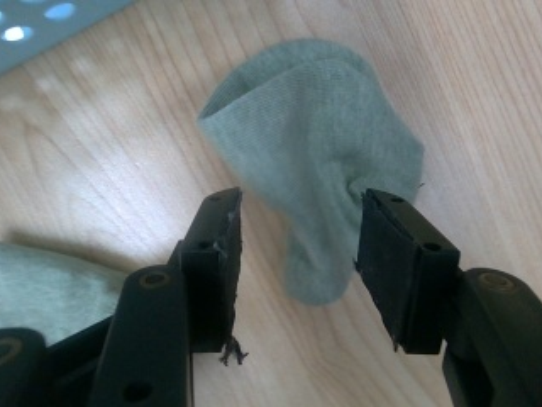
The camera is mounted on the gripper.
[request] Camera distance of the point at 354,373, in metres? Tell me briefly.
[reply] Along the camera's viewing axis, the point at 354,373 is 0.166 meters out.
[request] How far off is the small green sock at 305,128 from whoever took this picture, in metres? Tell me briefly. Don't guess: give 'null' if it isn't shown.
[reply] The z-distance from the camera to the small green sock at 305,128 is 0.132 meters.
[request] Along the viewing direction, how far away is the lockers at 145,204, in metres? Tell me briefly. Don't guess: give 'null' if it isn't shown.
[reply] null
